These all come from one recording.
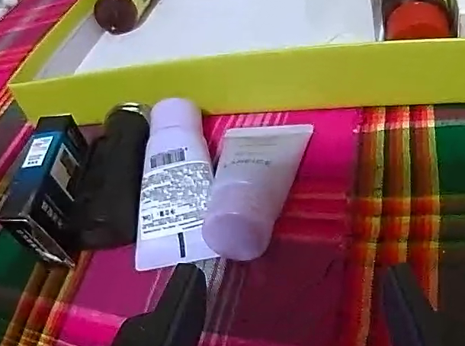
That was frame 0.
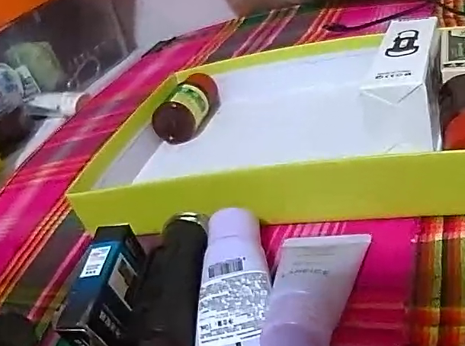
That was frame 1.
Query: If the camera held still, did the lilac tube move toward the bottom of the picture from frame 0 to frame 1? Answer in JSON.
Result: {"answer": "yes"}
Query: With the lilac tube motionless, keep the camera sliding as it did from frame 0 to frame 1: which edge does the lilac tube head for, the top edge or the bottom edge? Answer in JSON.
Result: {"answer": "the bottom edge"}
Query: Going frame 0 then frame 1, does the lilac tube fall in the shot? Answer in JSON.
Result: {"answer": "yes"}
